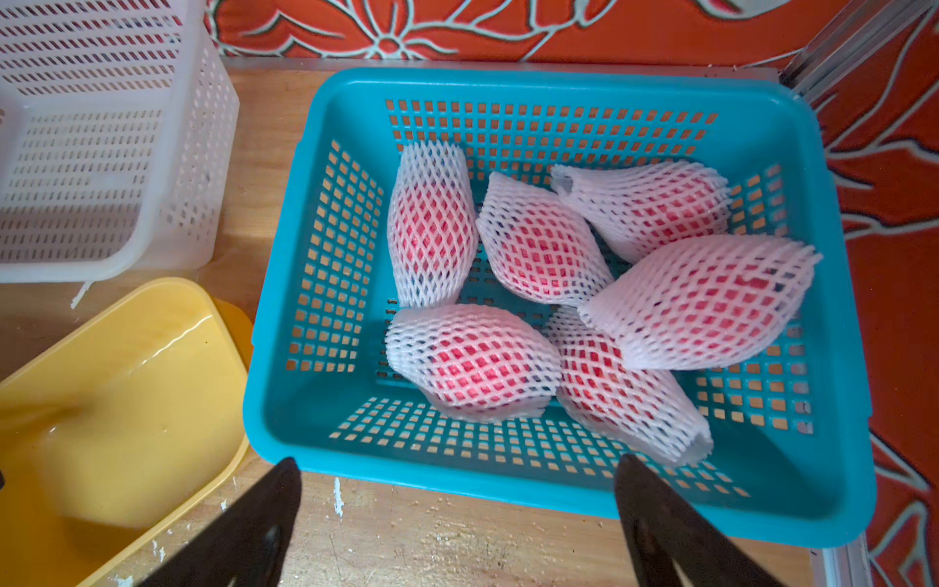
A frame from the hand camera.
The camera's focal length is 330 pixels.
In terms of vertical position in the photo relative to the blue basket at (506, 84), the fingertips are further down.
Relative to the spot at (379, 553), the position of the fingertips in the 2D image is higher.
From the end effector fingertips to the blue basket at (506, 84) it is 0.24 metres.
